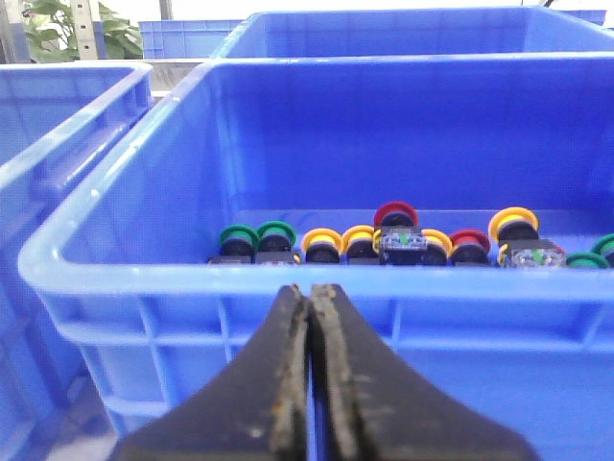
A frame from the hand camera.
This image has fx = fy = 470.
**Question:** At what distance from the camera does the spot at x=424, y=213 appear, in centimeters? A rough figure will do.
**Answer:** Maybe 49 cm.

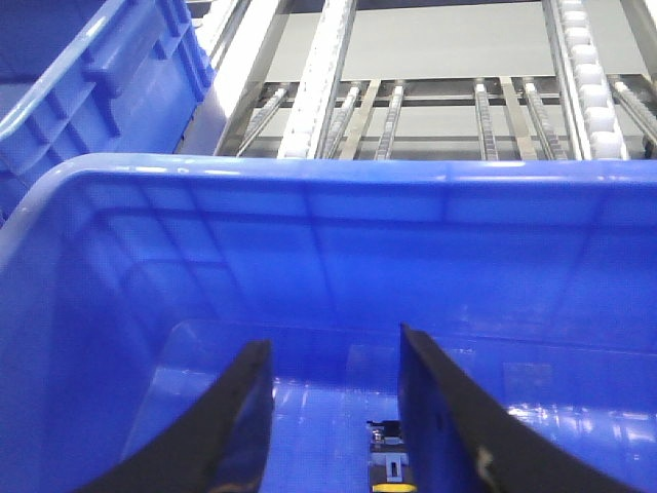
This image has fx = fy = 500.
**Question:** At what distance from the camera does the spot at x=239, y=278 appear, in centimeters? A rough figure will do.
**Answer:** Maybe 32 cm.

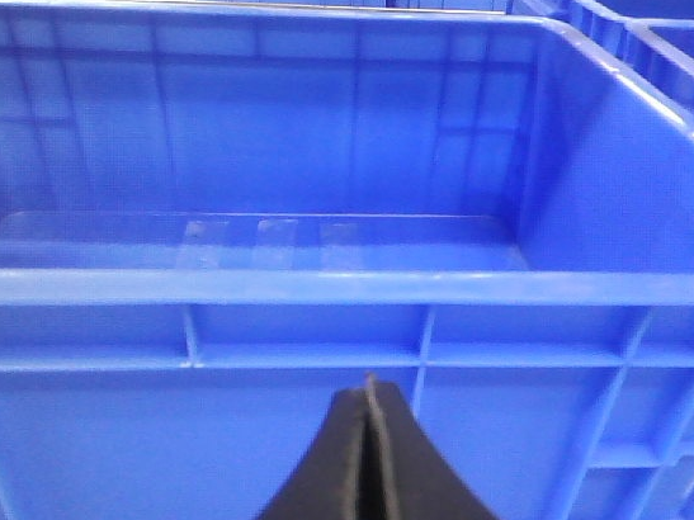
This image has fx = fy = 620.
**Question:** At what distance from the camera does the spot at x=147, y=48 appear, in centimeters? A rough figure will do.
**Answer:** Maybe 42 cm.

